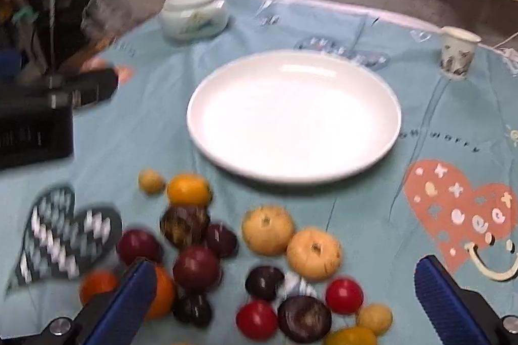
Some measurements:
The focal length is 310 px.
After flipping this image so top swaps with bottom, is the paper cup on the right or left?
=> right
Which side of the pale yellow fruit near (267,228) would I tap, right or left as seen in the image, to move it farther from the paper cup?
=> right
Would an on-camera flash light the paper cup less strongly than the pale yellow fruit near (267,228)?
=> yes
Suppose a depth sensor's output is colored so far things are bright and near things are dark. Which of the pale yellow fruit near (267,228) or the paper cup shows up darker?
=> the pale yellow fruit
